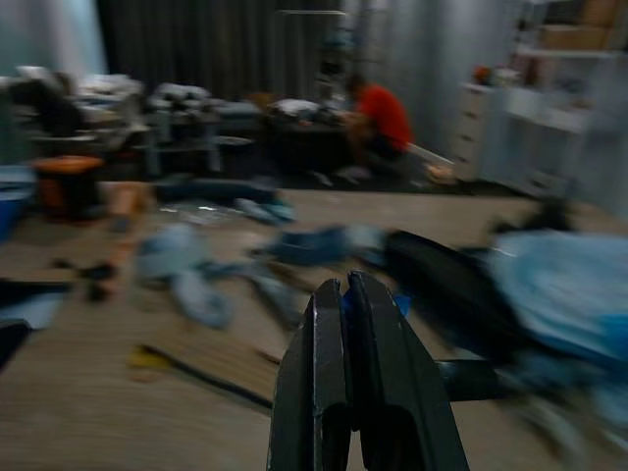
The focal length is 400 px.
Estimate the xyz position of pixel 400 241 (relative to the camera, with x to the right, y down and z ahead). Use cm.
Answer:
(9.8, 1.2, 45.4)

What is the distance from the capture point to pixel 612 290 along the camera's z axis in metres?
0.335

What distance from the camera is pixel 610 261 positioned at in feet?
1.174

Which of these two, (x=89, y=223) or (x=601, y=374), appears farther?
(x=89, y=223)

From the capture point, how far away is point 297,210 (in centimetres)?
62.9

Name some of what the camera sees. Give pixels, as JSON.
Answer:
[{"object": "small blue scrap", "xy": [401, 304]}]

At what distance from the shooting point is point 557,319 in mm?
321

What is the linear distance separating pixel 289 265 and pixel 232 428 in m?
0.214

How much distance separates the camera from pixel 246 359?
0.322 m

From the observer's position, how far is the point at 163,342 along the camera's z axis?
0.333m

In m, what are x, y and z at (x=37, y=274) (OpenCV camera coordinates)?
(-0.293, 0.045, 0.416)

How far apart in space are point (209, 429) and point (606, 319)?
0.313 m

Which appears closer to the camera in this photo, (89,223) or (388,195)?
(89,223)

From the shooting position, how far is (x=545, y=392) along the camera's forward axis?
0.303 m

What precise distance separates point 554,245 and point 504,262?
0.164 ft

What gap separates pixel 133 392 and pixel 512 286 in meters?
0.329

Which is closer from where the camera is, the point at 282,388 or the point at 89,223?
the point at 282,388

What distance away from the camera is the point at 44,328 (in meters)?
0.364
